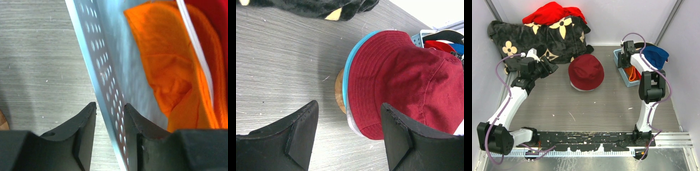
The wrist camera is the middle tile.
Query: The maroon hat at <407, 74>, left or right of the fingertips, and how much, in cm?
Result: right: 8.6
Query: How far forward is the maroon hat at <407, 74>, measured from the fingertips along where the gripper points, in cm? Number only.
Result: 7.8
